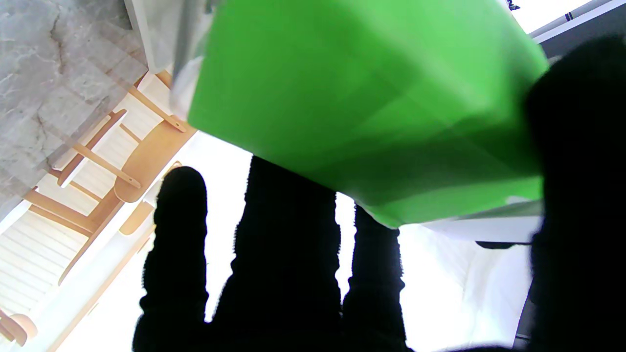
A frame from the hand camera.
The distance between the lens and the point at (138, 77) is 17.0 inches.
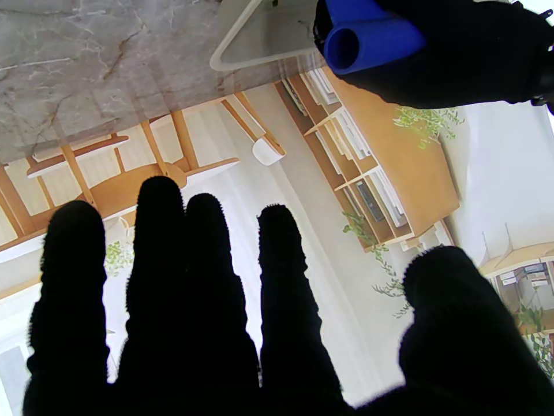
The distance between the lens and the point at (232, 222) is 19.2 inches.
